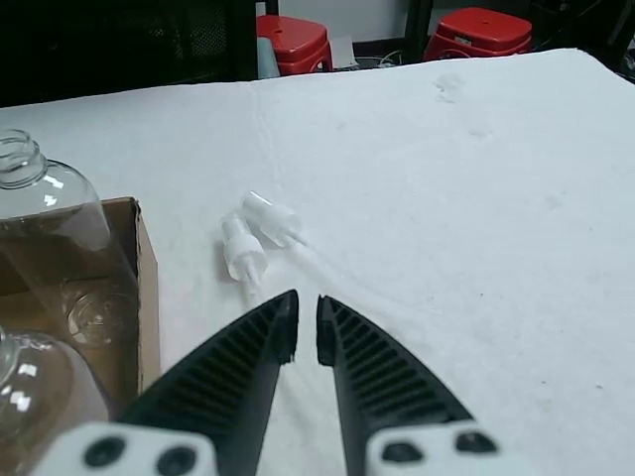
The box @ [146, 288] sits 23.4 cm from the camera.
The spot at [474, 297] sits 28.3 cm from the camera.
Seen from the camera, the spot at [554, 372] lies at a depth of 24.8 cm.
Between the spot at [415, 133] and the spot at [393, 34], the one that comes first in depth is the spot at [415, 133].
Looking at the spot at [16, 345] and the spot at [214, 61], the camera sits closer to the spot at [16, 345].
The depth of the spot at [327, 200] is 34.6 cm.
